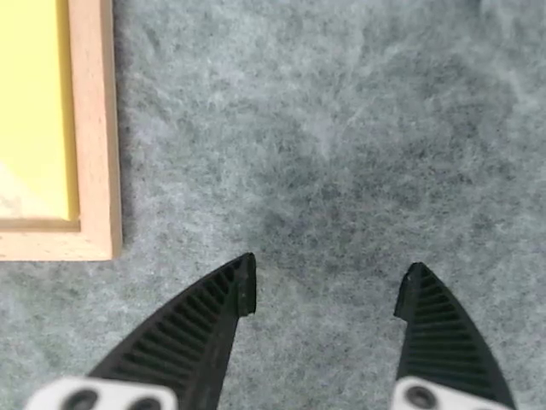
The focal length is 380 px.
Operator: How far does the camera sit from the spot at pixel (474, 285)? Measure in cm. Round it. Leave out the unit.
Robot: 14
Operator: For this image, determine the depth of the spot at pixel (275, 388). Measure in cm. Round it. Leave out the unit.
Robot: 14
Operator: Let me check the distance from the spot at pixel (215, 166) to the spot at pixel (455, 222). Measure in cm. Round it. Leave out the unit.
Robot: 9
Operator: Find the depth of the spot at pixel (215, 166). Measure in cm. Round it. Leave out the unit.
Robot: 13
